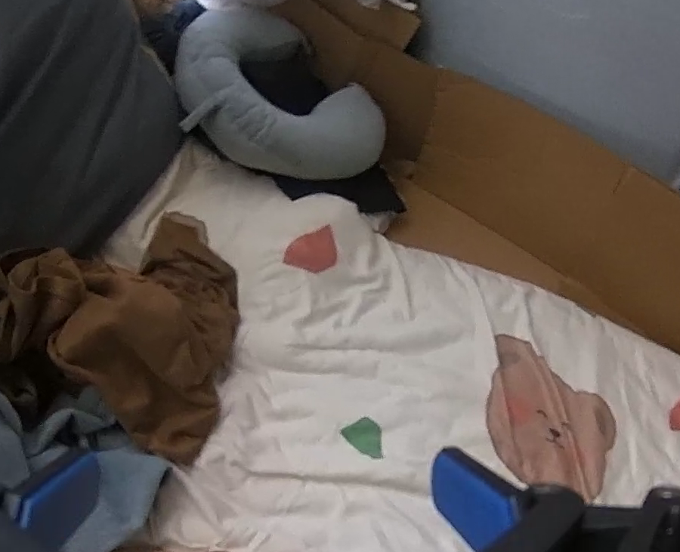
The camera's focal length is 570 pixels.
Work out how far the bear blanket at (421, 335) is from the camera's viewpoint. 684 millimetres.
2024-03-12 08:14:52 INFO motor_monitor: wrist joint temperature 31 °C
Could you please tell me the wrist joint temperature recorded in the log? The recorded wrist joint temperature is 31 °C.
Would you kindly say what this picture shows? The picture shows a rumpled, printed white sheet or blanket with clothes-like fabric and a pillow on it, next to some cardboard, seen from a robot gripper's camera.
At what distance from the camera does pixel (414, 405) appear? 625 millimetres.
760 millimetres: is pixel (403, 551) farther than that from the camera? (Y/N) N.
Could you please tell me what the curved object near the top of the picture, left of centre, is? It is a grey-blue U-shaped neck pillow.
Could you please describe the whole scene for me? A white sheet or blanket printed with a bear face and red and green shapes is spread out, with a crumpled brown cloth and some blue fabric on the left. Behind it are a dark grey cushion-like object, a grey-blue U-shaped pillow and a strip of brown cardboard along a pale wall. Blue and black gripper parts show along the bottom edge.
